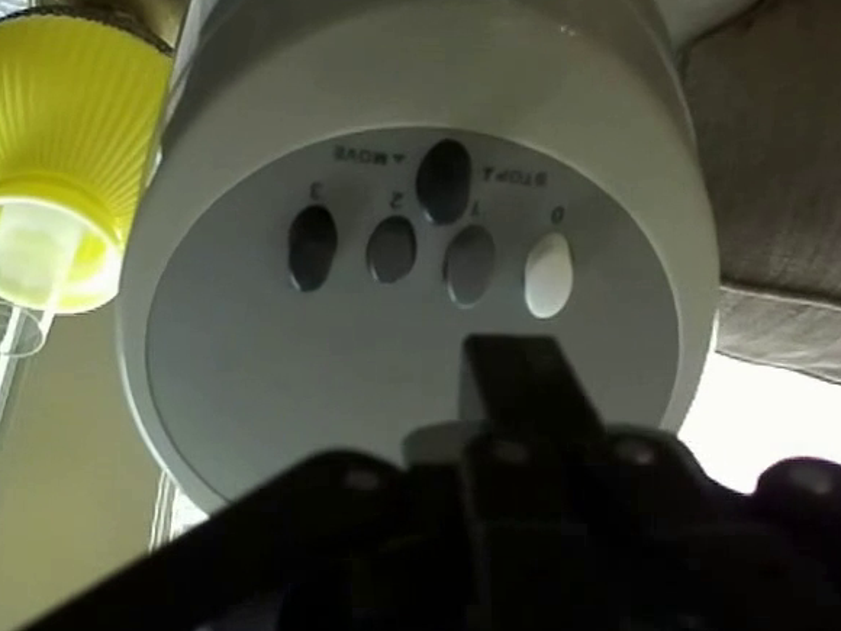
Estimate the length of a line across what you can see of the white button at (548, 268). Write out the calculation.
Real size ~ 1.9 cm
Edge pixels: (548, 234), (548, 318)
Size in the image = 318 - 234 = 84 px
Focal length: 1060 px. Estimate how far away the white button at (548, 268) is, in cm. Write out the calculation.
Depth = focal length * real size / size in the image = 1060 * 1.9 / 84 = 24.0 cm
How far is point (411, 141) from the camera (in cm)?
22.7
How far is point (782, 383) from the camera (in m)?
1.046
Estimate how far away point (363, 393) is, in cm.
26.2
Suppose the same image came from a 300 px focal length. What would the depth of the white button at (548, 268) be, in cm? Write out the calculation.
Depth = focal length * real size / size in the image = 300 * 1.9 / 84 = 6.8 cm
